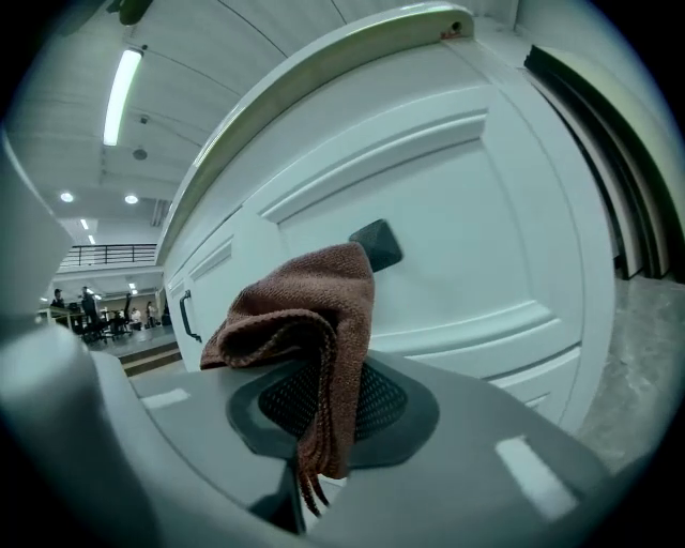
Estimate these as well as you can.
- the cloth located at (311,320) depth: 7.9 centimeters
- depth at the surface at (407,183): 10.9 centimeters
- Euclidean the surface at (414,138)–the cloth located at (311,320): 14.3 centimeters
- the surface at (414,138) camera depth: 9.5 centimeters
